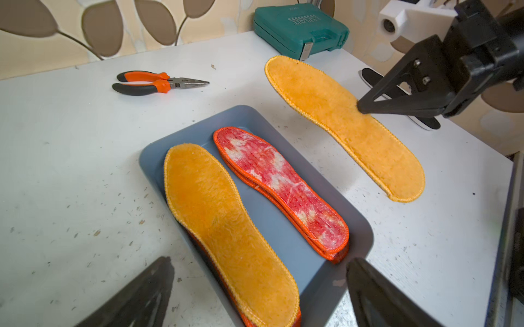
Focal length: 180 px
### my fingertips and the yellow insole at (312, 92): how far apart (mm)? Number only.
207

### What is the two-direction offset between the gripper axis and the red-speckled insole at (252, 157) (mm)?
14 left, 30 down

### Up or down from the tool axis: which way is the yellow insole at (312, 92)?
up

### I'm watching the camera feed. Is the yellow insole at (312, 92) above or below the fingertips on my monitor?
above

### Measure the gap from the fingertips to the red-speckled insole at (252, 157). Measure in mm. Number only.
191

